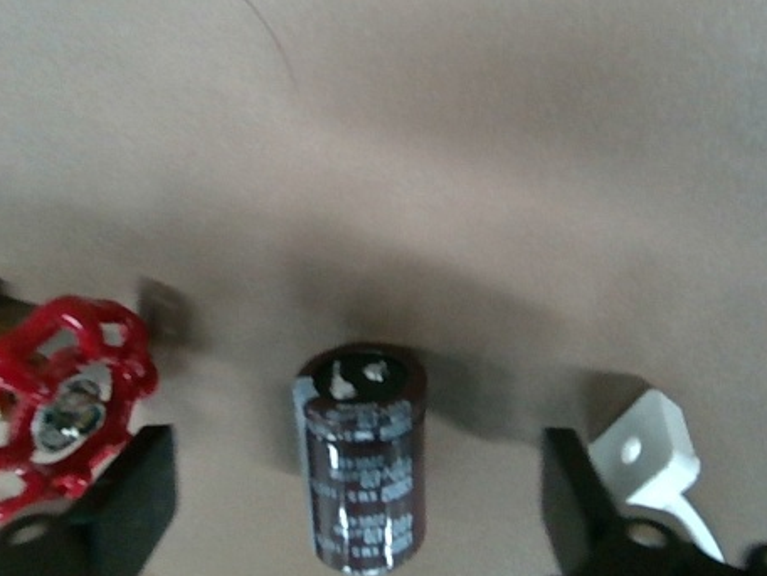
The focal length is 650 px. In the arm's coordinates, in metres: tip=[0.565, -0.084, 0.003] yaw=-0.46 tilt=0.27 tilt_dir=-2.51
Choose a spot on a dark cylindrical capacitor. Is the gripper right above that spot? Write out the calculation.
Dark cylindrical capacitor: pixel (357, 393)
Where the gripper would land: (358, 466)
Error right in the picture ≈ 0.004 m
Error up in the picture ≈ 0.031 m
Picture right, in the arm's axes = (cos(yaw), sin(yaw)) = (cos(-0.46), sin(-0.46)) = (0.896, -0.444)
Picture up, in the arm's axes = (-sin(yaw), cos(yaw)) = (0.444, 0.896)
Move = error right * picture right + error up * picture up = 0.004 * (0.896, -0.444) + 0.031 * (0.444, 0.896) = (0.017, 0.026) m
Goal = tip + move = (0.565, -0.084) + (0.017, 0.026) = (0.582, -0.058) m
Length of the move = sqrt(0.017^2 + 0.026^2) = 0.031 m
Lined up (within 0.02 m)? 0.031 >= 0.02, so no
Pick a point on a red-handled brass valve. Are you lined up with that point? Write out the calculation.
Red-handled brass valve: pixel (63, 405)
Where the gripper would land: (358, 466)
Error right in the picture ≈ -0.059 m
Error up in the picture ≈ 0.031 m
Picture right, in the arm's axes = (cos(yaw), sin(yaw)) = (cos(-0.46), sin(-0.46)) = (0.896, -0.444)
Picture up, in the arm's axes = (-sin(yaw), cos(yaw)) = (0.444, 0.896)
Move = error right * picture right + error up * picture up = -0.059 * (0.896, -0.444) + 0.031 * (0.444, 0.896) = (-0.039, 0.054) m
Goal = tip + move = (0.565, -0.084) + (-0.039, 0.054) = (0.526, -0.030) m
Length of the move = sqrt((-0.039)^2 + 0.054^2) = 0.067 m
Lined up (within 0.02 m)? 0.067 >= 0.02, so no
